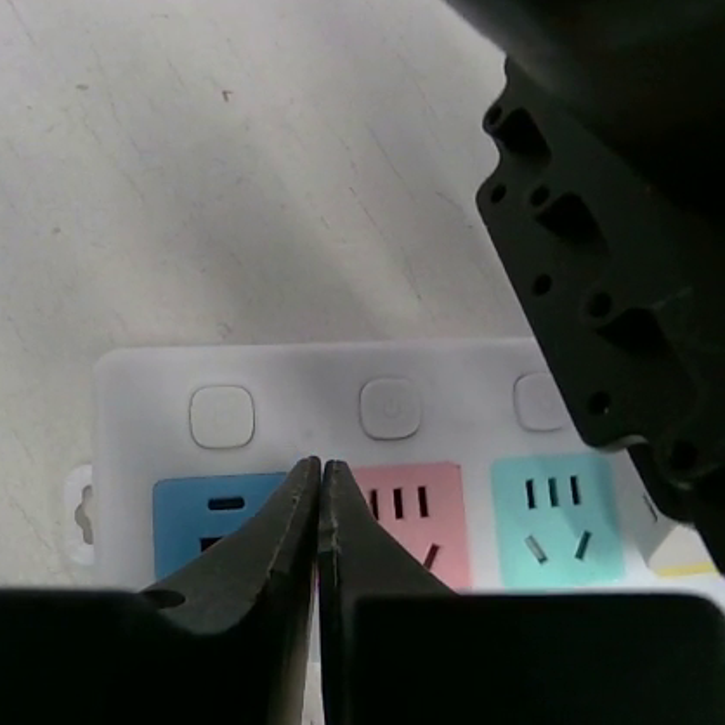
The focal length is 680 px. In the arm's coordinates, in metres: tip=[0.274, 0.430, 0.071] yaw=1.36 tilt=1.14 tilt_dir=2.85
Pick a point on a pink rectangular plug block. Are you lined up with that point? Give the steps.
Pink rectangular plug block: pixel (415, 500)
Where the gripper would land if it went straight down: (301, 500)
Offset right in the picture ≈ 0.025 m
Offset up in the picture ≈ -0.003 m
Picture right, in the arm's axes = (cos(yaw), sin(yaw)) = (cos(1.36), sin(1.36)) = (0.209, 0.978)
Picture up, in the arm's axes = (-sin(yaw), cos(yaw)) = (-0.978, 0.209)
Move = offset right × picture right + offset up × picture up = 0.025 × (0.209, 0.978) + (-0.003) × (-0.978, 0.209) = (0.008, 0.024) m
Target = tip + move = (0.274, 0.430) + (0.008, 0.024) = (0.282, 0.454) m
Length of the move = √(0.008² + 0.024²) = 0.025 m
Lined up (within 0.02 m)? 0.025 ≥ 0.02, so no
